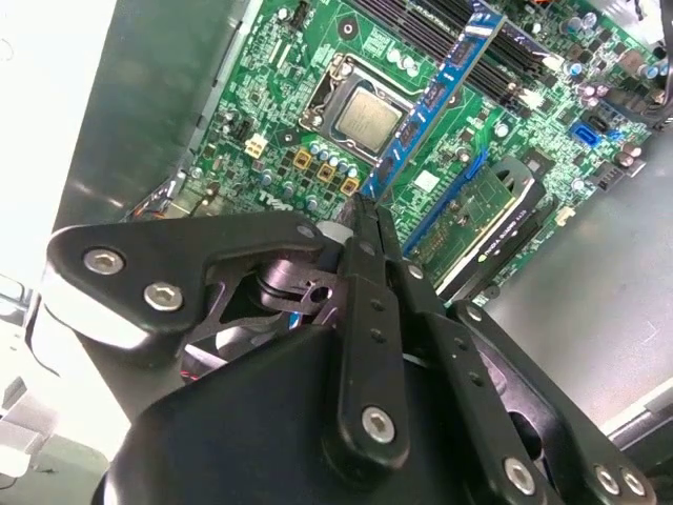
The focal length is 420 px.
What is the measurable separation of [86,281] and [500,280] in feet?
0.99

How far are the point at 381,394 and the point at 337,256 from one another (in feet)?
0.20

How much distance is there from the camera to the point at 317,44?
0.25m

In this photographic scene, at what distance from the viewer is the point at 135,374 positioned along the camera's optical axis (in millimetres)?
72

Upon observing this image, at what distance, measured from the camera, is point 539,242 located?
0.30 m

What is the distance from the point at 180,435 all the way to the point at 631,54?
11.64 inches

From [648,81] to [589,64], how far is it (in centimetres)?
3.5

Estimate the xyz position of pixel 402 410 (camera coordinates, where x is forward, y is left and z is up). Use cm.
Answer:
(7.0, -1.1, -2.7)

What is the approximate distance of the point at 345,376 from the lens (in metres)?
0.07

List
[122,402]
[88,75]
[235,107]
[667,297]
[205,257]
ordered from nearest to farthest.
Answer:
[122,402] < [205,257] < [88,75] < [667,297] < [235,107]

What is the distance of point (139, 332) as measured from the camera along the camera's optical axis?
6.8cm

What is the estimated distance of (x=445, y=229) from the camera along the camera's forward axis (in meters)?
0.26

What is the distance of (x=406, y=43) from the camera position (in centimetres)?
24.4

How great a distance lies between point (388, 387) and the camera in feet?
0.24

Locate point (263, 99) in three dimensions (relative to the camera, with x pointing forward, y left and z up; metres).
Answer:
(0.266, 0.046, 0.096)

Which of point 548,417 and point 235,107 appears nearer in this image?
point 548,417

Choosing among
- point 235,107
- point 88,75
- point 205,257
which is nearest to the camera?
point 205,257

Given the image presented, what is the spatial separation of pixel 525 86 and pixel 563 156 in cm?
5.7

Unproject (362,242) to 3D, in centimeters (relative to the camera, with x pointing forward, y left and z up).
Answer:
(12.8, -0.8, 0.2)

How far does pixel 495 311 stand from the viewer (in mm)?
316

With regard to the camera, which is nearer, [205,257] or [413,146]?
[205,257]

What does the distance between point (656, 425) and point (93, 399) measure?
0.651 ft

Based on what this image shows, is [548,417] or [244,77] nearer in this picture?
[548,417]
